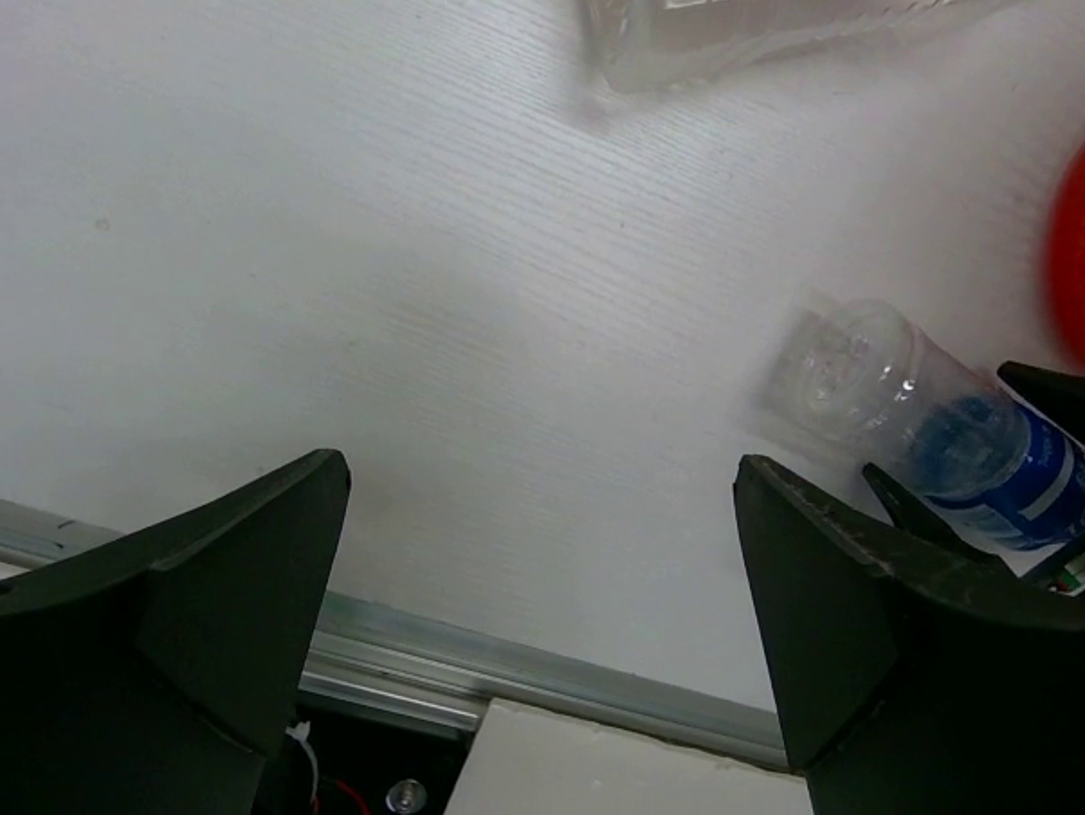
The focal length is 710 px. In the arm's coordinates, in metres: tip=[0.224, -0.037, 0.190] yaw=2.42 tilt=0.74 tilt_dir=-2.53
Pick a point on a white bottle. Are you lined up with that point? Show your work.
White bottle: pixel (674, 13)
Where the gripper would land, going straight down: (477, 361)
Gap right in the image ≈ 0.064 m
Gap up in the image ≈ 0.128 m
Image right, in the arm's axes = (cos(yaw), sin(yaw)) = (cos(2.42), sin(2.42)) = (-0.751, 0.661)
Image up, in the arm's axes = (-sin(yaw), cos(yaw)) = (-0.661, -0.751)
Move = gap right × image right + gap up × image up = 0.064 × (-0.751, 0.661) + 0.128 × (-0.661, -0.751) = (-0.133, -0.054) m
Target = tip + move = (0.224, -0.037) + (-0.133, -0.054) = (0.091, -0.091) m
Length of the move = √((-0.133)² + (-0.054)²) = 0.144 m
Lined up (within 0.02 m)? 0.144 ≥ 0.02, so no
